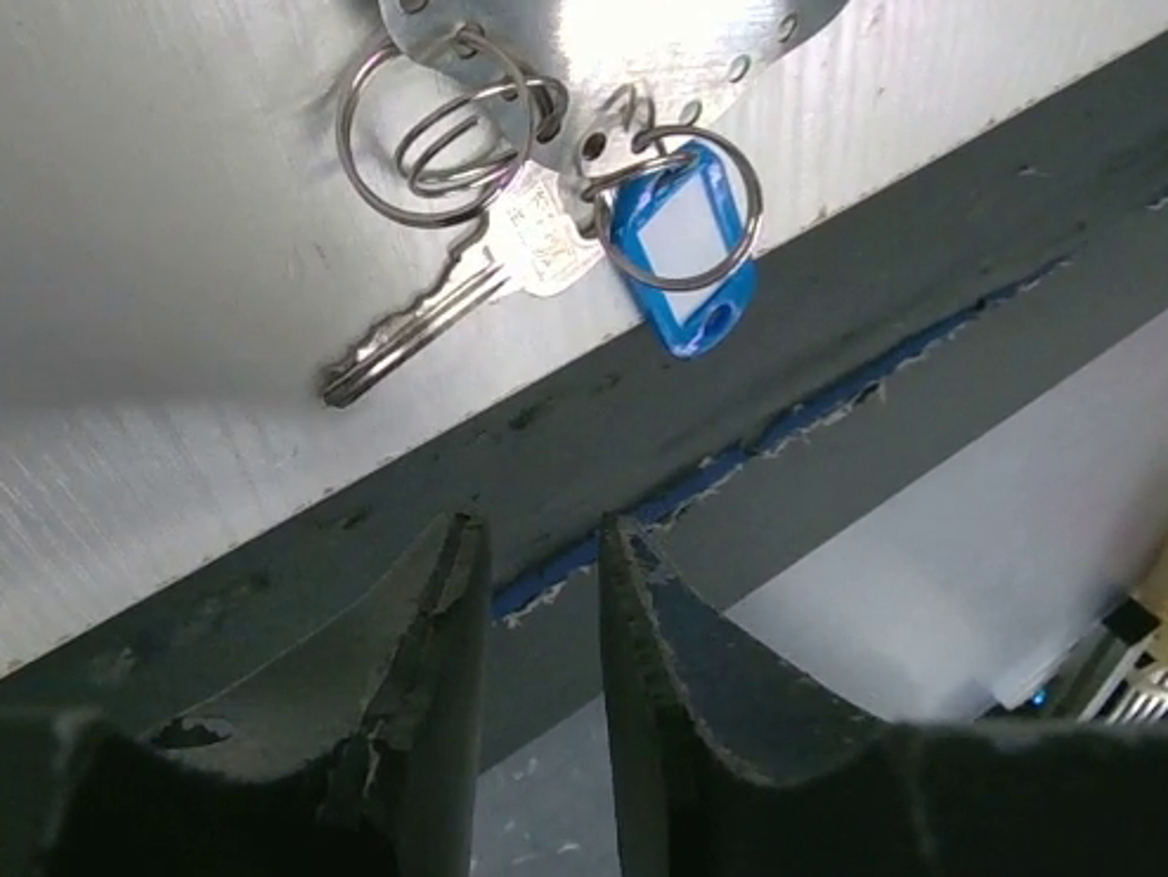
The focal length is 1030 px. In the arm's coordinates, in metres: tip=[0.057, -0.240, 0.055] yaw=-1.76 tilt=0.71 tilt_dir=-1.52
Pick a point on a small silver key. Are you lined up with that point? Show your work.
Small silver key: pixel (521, 254)
Going straight down, the gripper lands at: (442, 437)
Error right in the picture ≈ 0.012 m
Error up in the picture ≈ 0.031 m
Picture right, in the arm's axes = (cos(yaw), sin(yaw)) = (cos(-1.76), sin(-1.76)) = (-0.188, -0.982)
Picture up, in the arm's axes = (-sin(yaw), cos(yaw)) = (0.982, -0.188)
Move = error right × picture right + error up × picture up = 0.012 × (-0.188, -0.982) + 0.031 × (0.982, -0.188) = (0.028, -0.018) m
New position = tip + move = (0.057, -0.240) + (0.028, -0.018) = (0.085, -0.258) m
Distance to move = √(0.028² + (-0.018)²) = 0.033 m
Lined up (within 0.02 m)? 0.033 ≥ 0.02, so no
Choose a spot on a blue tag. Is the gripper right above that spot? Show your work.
Blue tag: pixel (675, 206)
Going straight down, the gripper lands at: (442, 437)
Error right in the picture ≈ 0.040 m
Error up in the picture ≈ 0.031 m
Picture right, in the arm's axes = (cos(yaw), sin(yaw)) = (cos(-1.76), sin(-1.76)) = (-0.188, -0.982)
Picture up, in the arm's axes = (-sin(yaw), cos(yaw)) = (0.982, -0.188)
Move = error right × picture right + error up × picture up = 0.040 × (-0.188, -0.982) + 0.031 × (0.982, -0.188) = (0.023, -0.045) m
New position = tip + move = (0.057, -0.240) + (0.023, -0.045) = (0.080, -0.285) m
Distance to move = √(0.023² + (-0.045)²) = 0.051 m
Lined up (within 0.02 m)? 0.051 ≥ 0.02, so no
